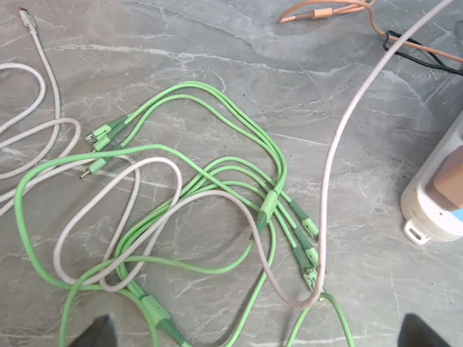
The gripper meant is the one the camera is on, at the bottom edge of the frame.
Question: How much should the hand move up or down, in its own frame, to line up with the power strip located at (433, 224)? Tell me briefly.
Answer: Shift 7 centimetres down.

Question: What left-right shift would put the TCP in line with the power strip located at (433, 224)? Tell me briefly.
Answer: Close to 13 centimetres to the right.

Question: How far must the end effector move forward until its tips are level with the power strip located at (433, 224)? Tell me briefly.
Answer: 13 centimetres from the fingertips.

